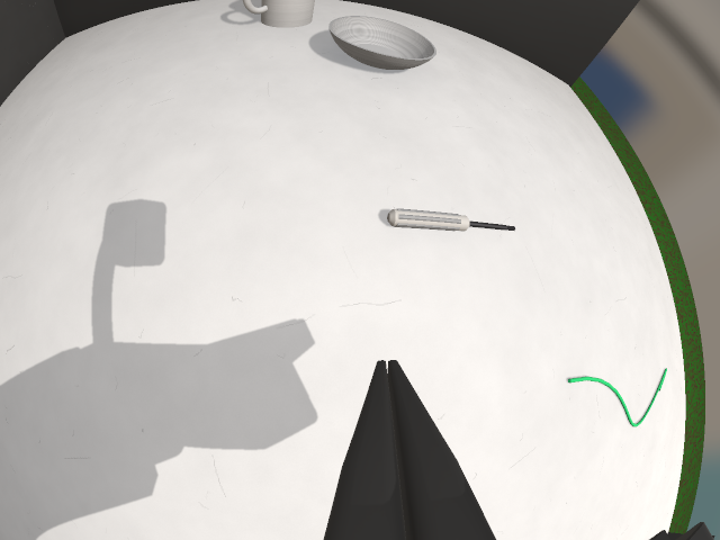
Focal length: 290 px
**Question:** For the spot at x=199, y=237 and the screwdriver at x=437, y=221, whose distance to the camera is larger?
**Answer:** screwdriver at x=437, y=221

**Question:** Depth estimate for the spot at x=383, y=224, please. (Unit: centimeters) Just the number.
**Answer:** 19.2

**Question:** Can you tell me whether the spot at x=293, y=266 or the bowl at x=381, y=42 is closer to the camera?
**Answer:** spot at x=293, y=266

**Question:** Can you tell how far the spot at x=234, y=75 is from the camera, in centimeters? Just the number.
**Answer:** 22.5

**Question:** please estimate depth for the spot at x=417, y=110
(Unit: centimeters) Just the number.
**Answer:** 25.3

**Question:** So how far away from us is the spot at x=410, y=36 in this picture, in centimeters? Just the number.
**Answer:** 28.3

